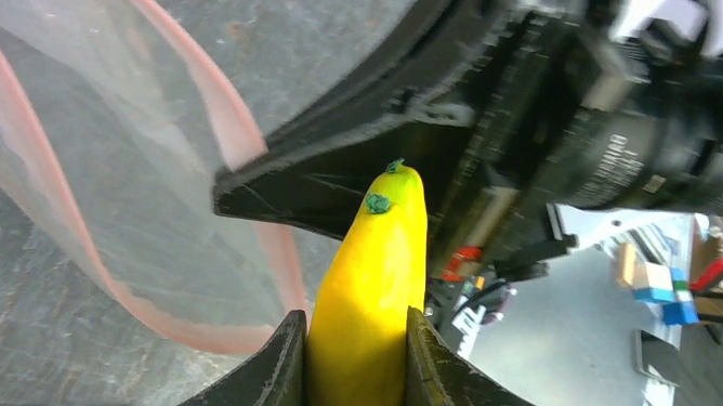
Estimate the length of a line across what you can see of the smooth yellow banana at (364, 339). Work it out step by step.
True span ≈ 2.4 cm
Edges: (309, 336), (405, 342)
Apparent span = √((405 - 309)² + (342 - 336)²) = 96 px
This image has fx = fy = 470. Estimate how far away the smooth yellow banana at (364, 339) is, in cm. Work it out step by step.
Distance = focal length × true span / apparent span = 470 × 2.4 / 96 = 11.8 cm
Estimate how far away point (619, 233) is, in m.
0.81
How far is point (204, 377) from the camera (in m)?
0.35
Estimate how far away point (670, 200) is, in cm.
15.9
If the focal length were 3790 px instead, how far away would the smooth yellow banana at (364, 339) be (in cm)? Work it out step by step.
Distance = focal length × true span / apparent span = 3790 × 2.4 / 96 = 94.8 cm
